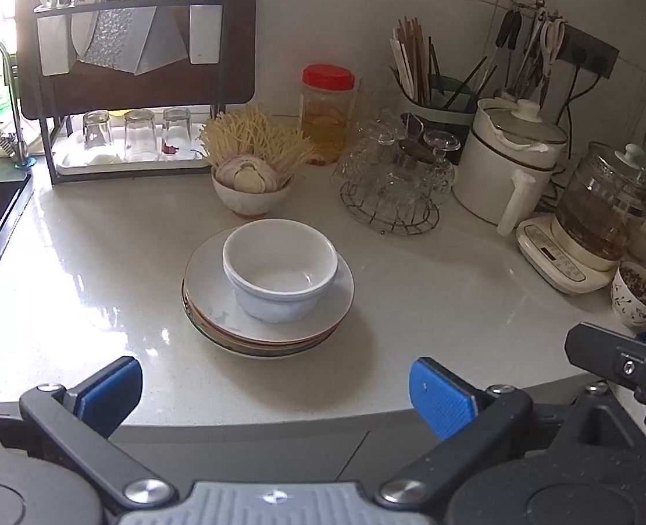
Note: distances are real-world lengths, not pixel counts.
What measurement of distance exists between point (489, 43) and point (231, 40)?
20.84 inches

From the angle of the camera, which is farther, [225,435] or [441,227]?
[441,227]

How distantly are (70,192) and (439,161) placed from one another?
0.591m

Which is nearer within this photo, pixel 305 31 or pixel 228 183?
pixel 228 183

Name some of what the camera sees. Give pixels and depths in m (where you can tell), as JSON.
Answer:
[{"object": "dish rack", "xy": [129, 64], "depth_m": 0.545}, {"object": "white bowl", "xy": [279, 268], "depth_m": 0.526}, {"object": "patterned cup", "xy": [638, 294]}, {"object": "glass-cup rack", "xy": [394, 181]}, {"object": "kettle", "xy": [597, 209], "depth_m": 0.600}, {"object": "white pot", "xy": [510, 157], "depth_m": 0.655}]

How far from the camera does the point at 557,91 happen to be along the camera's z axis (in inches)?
34.79

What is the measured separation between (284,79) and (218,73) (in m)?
0.191

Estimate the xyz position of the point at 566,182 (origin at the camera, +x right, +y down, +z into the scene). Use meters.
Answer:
(0.612, -0.194, 0.950)

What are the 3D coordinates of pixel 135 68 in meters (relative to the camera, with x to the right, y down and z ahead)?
(-0.269, -0.286, 0.551)

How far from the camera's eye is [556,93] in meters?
0.888

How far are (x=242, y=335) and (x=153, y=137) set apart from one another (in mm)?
457

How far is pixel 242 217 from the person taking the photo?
2.058 feet

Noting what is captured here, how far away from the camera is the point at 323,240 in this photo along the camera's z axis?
0.484m

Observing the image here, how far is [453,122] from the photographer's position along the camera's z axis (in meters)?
0.763

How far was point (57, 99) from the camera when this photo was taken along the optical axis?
1.931 ft

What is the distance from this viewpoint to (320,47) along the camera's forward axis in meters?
0.731

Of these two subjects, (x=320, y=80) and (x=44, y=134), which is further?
(x=320, y=80)

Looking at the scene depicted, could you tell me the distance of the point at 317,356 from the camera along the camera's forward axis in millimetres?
469
